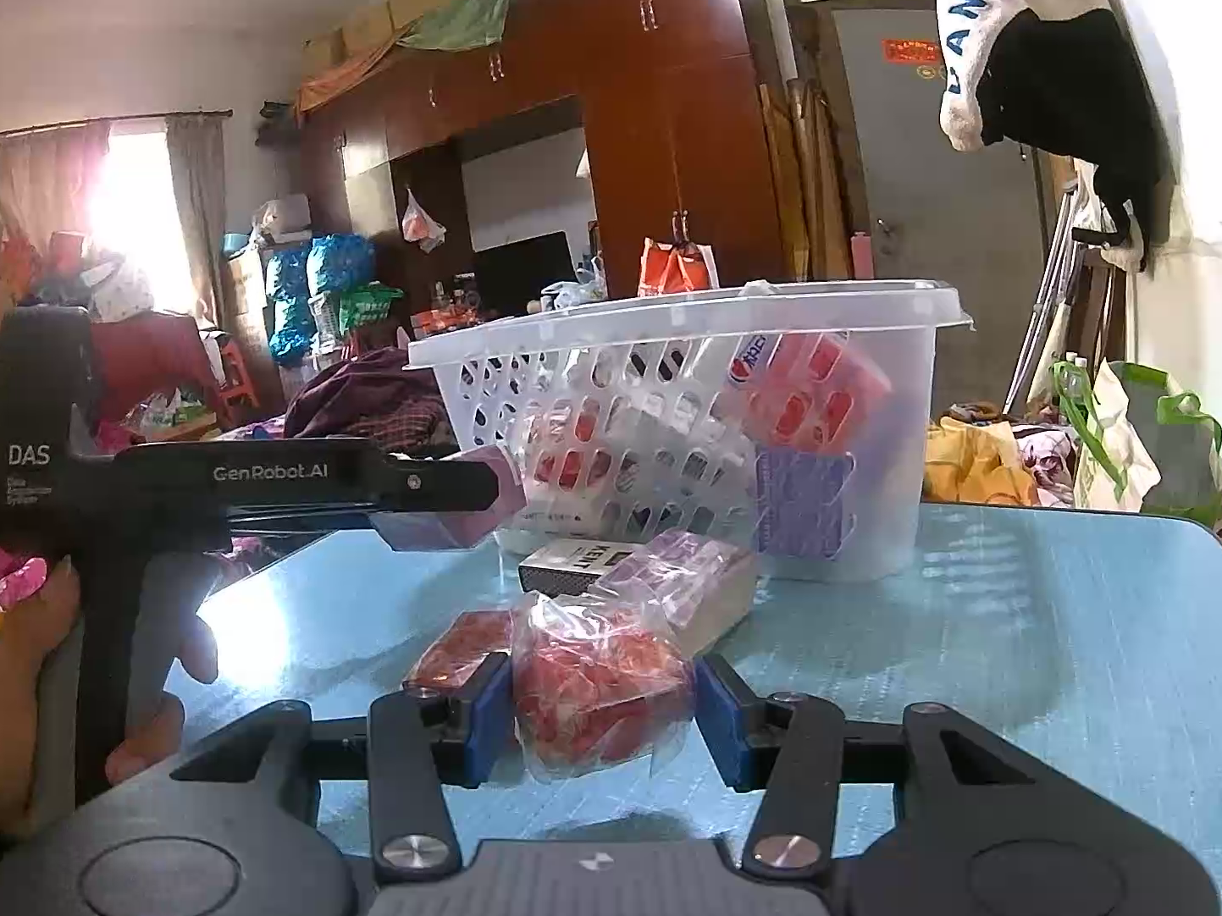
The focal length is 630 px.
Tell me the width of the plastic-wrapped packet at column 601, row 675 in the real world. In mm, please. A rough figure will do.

approximately 35 millimeters

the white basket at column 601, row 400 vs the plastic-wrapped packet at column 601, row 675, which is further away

the white basket

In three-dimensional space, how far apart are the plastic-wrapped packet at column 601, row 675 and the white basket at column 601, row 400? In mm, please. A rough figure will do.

approximately 193 millimeters

